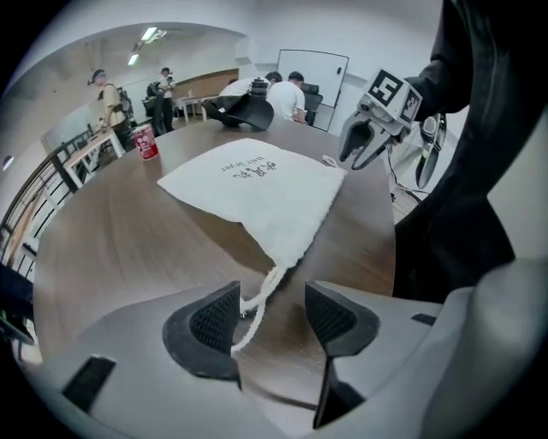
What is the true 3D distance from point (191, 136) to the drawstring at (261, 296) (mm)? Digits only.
489
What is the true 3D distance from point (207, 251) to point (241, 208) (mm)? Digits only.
70
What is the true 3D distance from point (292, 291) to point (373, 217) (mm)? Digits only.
208
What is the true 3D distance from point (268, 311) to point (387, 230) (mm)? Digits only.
245
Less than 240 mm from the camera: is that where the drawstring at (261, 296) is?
yes
